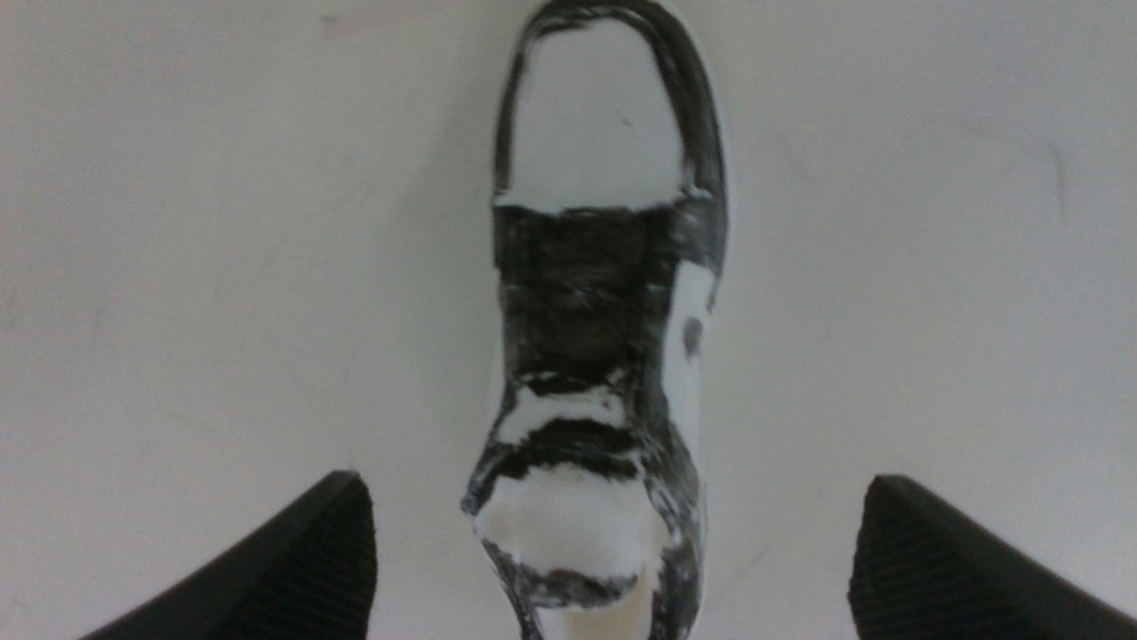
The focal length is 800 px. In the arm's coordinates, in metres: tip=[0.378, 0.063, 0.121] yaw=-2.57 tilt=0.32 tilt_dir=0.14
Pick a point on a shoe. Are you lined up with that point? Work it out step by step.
Shoe: at (581, 505)
Where the gripper would land: (695, 379)
Gap right in the image ≈ -0.018 m
Gap up in the image ≈ -0.018 m
Image right, in the arm's axes = (cos(yaw), sin(yaw)) = (cos(-2.57), sin(-2.57)) = (-0.841, -0.541)
Image up, in the arm's axes = (-sin(yaw), cos(yaw)) = (0.541, -0.841)
Move = gap right · image right + gap up · image up = -0.018 · (-0.841, -0.541) + (-0.018) · (0.541, -0.841) = (0.005, 0.025) m
Target = tip + move = (0.378, 0.063) + (0.005, 0.025) = (0.383, 0.088) m
Distance to move = √(0.005² + 0.025²) = 0.025 m
Lined up (within 0.02 m)? 0.025 ≥ 0.02, so no
